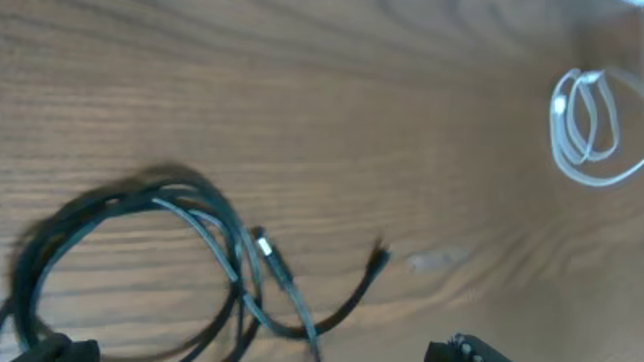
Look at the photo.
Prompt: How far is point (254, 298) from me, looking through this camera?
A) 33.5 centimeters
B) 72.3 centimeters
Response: A

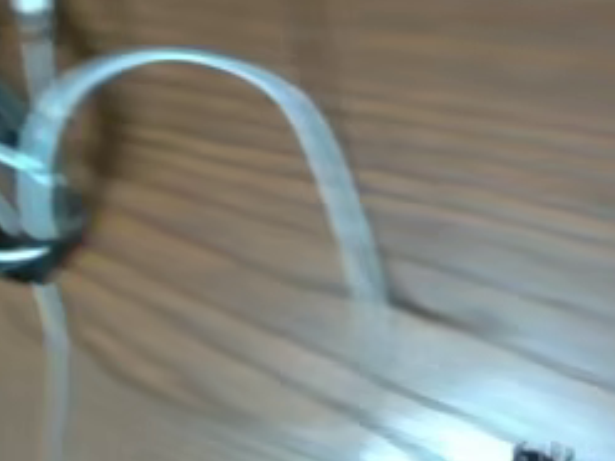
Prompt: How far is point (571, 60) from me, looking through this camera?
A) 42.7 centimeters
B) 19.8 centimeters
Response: B

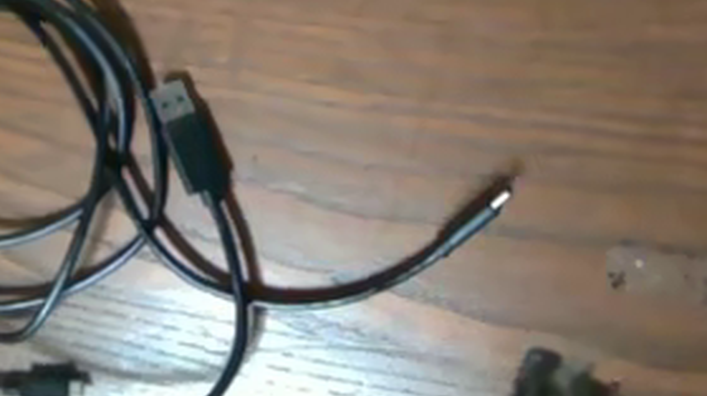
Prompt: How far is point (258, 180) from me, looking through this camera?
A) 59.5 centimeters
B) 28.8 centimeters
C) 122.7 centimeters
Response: B

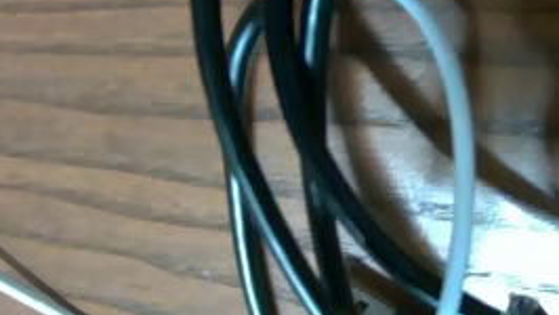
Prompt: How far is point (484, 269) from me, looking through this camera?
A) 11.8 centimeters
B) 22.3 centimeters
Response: A

